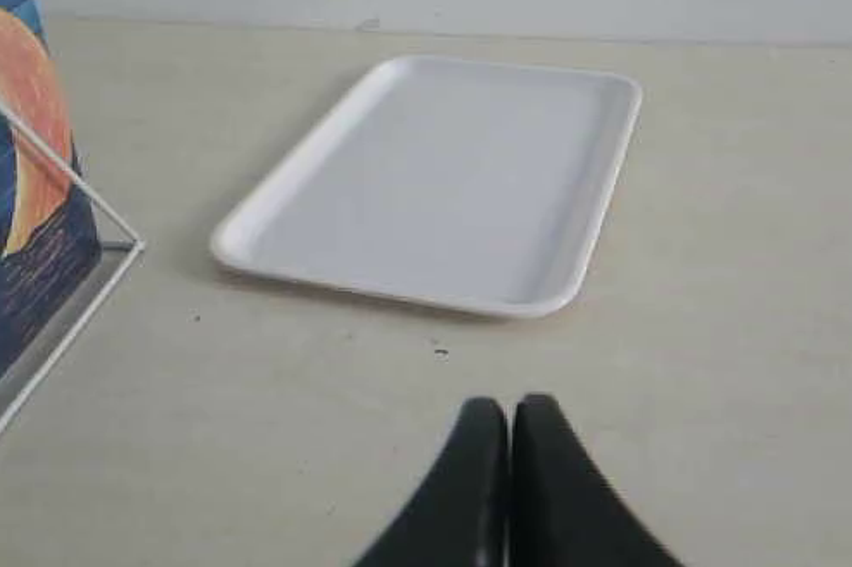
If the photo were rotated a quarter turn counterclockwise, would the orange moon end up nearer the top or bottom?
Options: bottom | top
bottom
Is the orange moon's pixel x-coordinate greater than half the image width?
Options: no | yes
no
